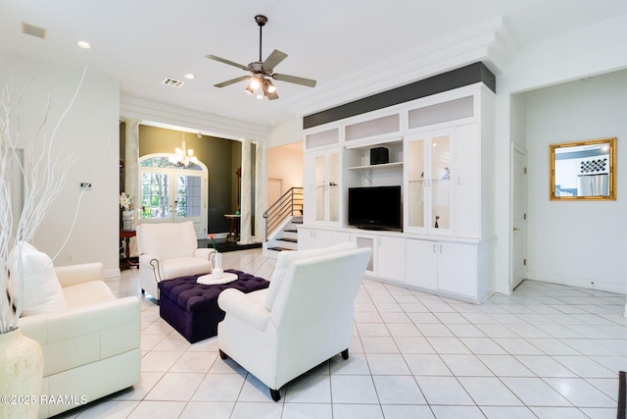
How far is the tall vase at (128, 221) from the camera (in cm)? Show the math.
Opposite edges: (128, 210), (128, 230)
Physical size ≈ 38.9 cm
Size in the image = 230 - 210 = 20 px
Focal length ≈ 290 px
Depth = focal length × physical size / size in the image = 290 × 38.9 / 20 = 564.0 cm
